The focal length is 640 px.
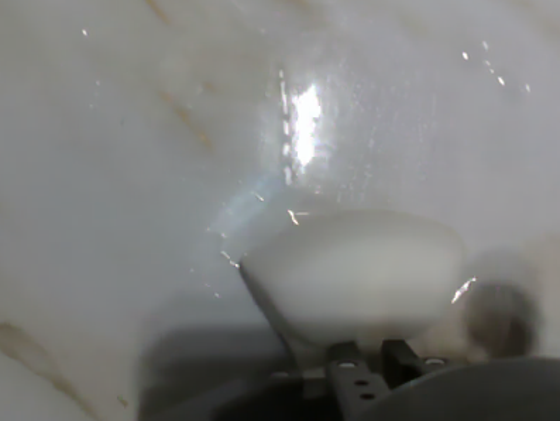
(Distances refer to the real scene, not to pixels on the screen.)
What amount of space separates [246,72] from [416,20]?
6.4 cm

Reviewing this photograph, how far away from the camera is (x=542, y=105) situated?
0.765 ft

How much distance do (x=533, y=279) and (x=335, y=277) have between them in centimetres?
8.2

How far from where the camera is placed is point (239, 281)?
0.226 metres

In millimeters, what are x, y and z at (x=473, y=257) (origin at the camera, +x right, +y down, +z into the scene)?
(69, 17, 231)

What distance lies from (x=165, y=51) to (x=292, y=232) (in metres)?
0.079

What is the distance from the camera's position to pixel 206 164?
0.226 metres

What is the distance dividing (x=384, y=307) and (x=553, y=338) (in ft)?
0.260

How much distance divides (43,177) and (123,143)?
0.031 metres

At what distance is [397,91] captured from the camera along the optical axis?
0.231 m

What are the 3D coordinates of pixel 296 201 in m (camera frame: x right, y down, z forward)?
(0.006, -0.003, 0.228)

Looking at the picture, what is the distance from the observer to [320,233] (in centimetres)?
22.1

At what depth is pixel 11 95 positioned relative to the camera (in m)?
0.223

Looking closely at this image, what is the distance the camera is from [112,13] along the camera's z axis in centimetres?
22.6

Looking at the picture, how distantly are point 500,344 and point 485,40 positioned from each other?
0.357 feet

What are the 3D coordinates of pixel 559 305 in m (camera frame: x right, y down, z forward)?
(0.100, 0.034, 0.232)

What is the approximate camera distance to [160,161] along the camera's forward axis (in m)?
0.225

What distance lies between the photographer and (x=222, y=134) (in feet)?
0.745
